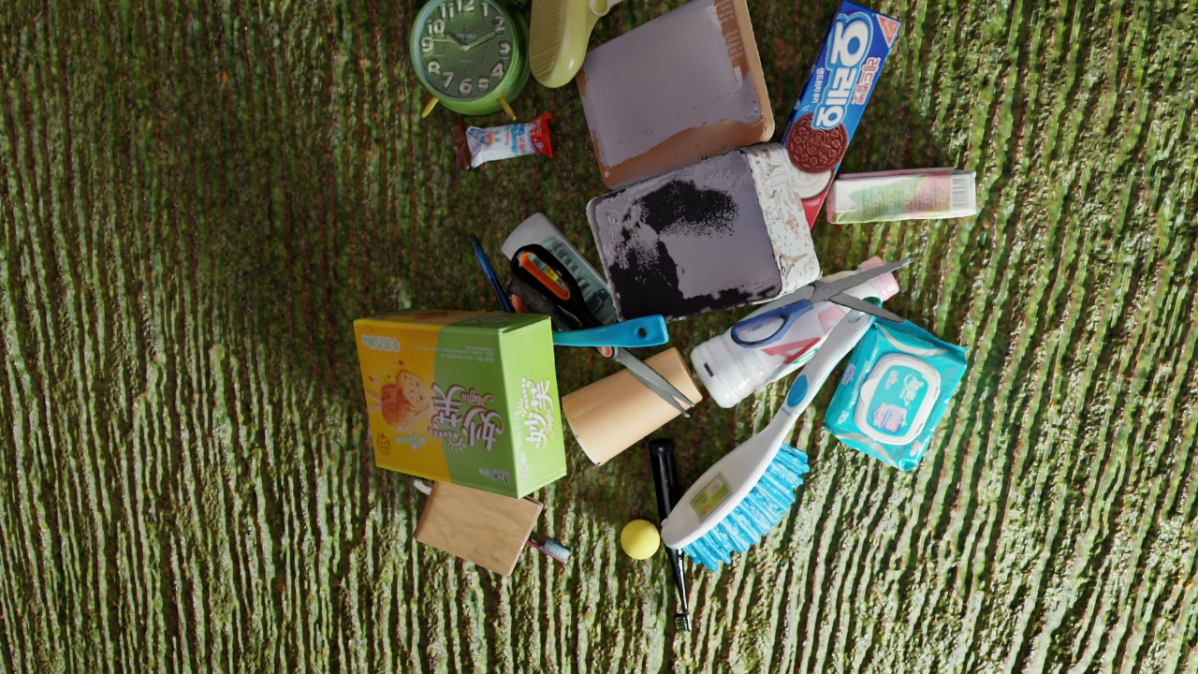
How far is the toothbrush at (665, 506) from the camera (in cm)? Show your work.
Edge pixels: (660, 437), (687, 631)
Physical size across the view ≈ 20.3 cm
Size in the image = √((687 - 660)² + (631 - 437)²) = 196 px
Focal length ≈ 860 px
Distance = focal length · physical size / size in the image = 860 · 20.3 / 196 = 89.1 cm
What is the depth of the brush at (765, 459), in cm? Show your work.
Edge pixels: (873, 318), (667, 546)
Physical size across the view ≈ 29.1 cm
Size in the image = √((873 - 667)² + (546 - 318)²) = 307 px
Distance = focal length · physical size / size in the image = 860 · 29.1 / 307 = 81.5 cm
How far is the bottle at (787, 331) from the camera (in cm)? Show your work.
Edge pixels: (694, 372), (911, 259)
Physical size across the view ≈ 23.0 cm
Size in the image = √((911 - 694)² + (372 - 259)²) = 245 px
Distance = focal length · physical size / size in the image = 860 · 23.0 / 245 = 80.7 cm
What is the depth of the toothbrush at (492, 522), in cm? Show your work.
Edge pixels: (416, 527), (571, 552)
Physical size across the view ≈ 16.9 cm
Size in the image = √((571 - 416)² + (552 - 527)²) = 157 px
Distance = focal length · physical size / size in the image = 860 · 16.9 / 157 = 92.6 cm
